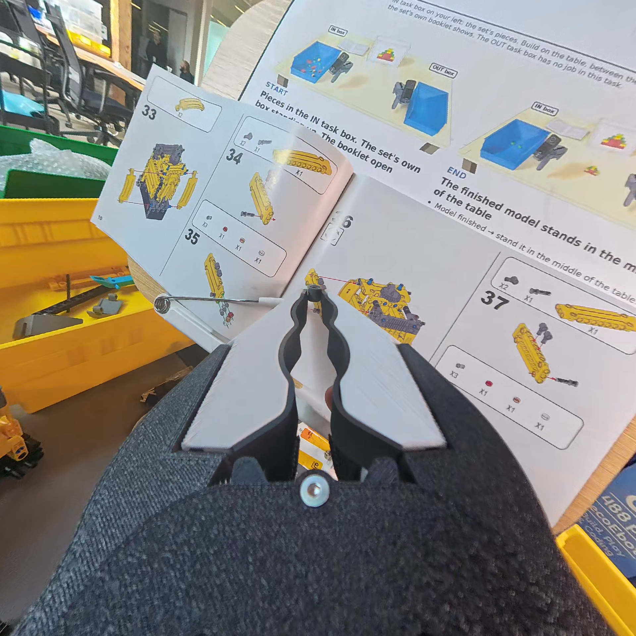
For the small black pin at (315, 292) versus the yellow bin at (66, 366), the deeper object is the yellow bin.
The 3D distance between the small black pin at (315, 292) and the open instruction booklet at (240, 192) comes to 0.082 m.
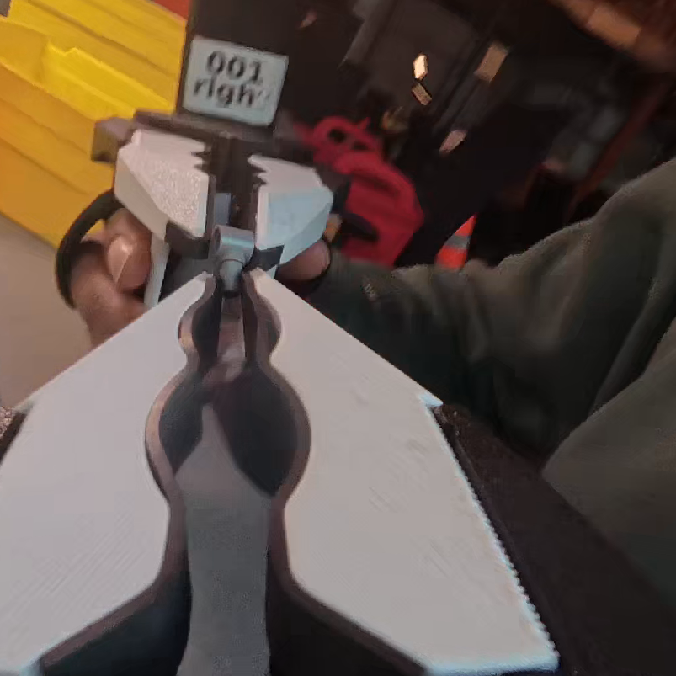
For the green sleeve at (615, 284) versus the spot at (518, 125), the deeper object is the spot at (518, 125).
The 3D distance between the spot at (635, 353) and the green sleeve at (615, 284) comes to 0.041 m.
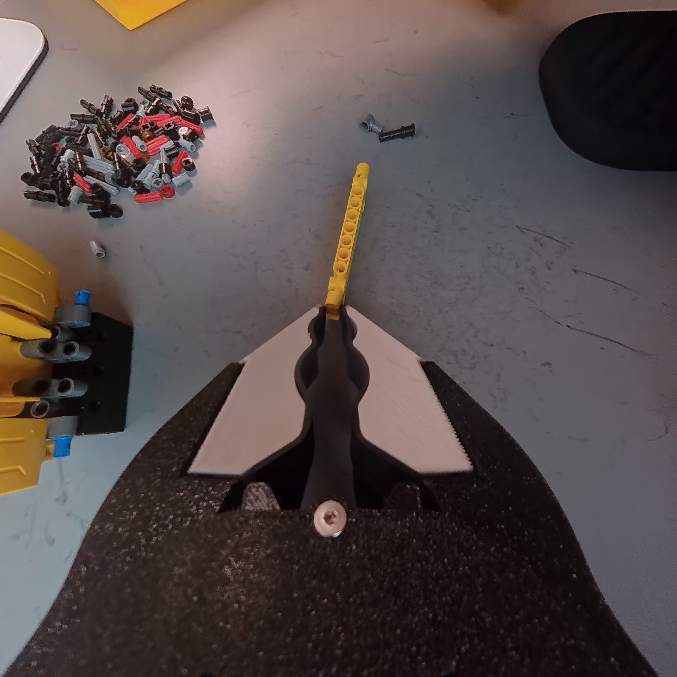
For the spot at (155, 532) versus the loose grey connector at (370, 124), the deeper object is the loose grey connector at (370, 124).
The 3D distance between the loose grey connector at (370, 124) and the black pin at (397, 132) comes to 0.019 m.
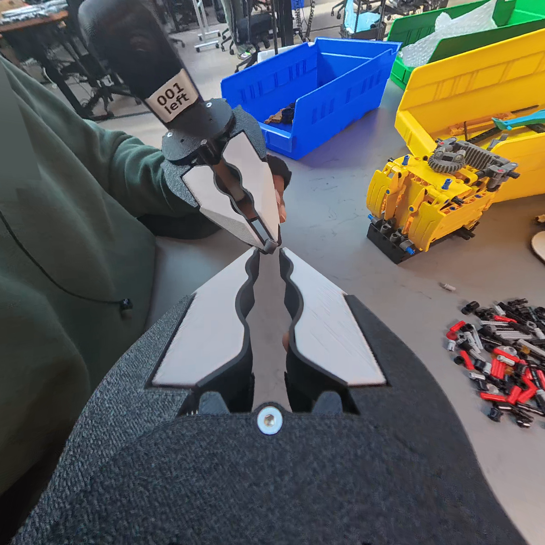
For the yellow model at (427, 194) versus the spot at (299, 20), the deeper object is the spot at (299, 20).
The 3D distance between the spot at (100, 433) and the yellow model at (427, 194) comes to 0.264 m.
